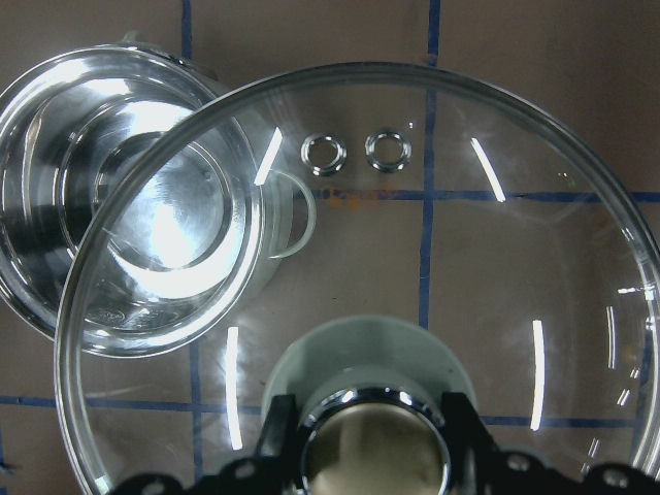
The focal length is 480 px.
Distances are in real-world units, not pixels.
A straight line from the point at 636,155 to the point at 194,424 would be 512 millimetres long.
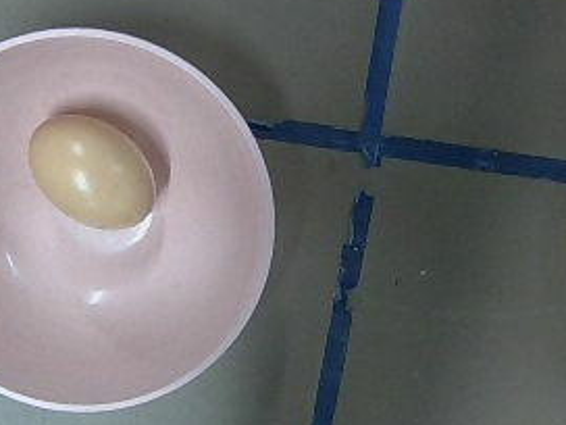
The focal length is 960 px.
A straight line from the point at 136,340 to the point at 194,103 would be 108 millimetres long.
